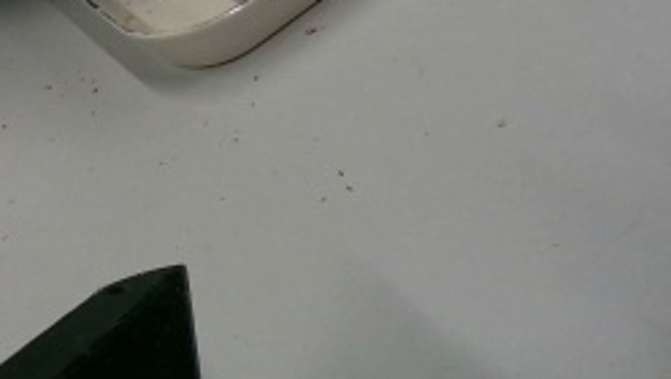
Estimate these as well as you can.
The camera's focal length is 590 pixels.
how far away is the tray located at <204, 44> from the camera in this shot
Roughly is fine. Tell me briefly.
Along the camera's viewing axis, the tray located at <204, 44> is 194mm out.

camera distance: the point at <631, 358> less than the point at <269, 20>? True or false?
true

Would you say the point at <418, 350> lies more than 200mm from where the camera is? True or false?
false

What is the distance between the camera and the point at <461, 277>? Roughly is fine. Tell me briefly.
The point at <461, 277> is at a depth of 129mm.

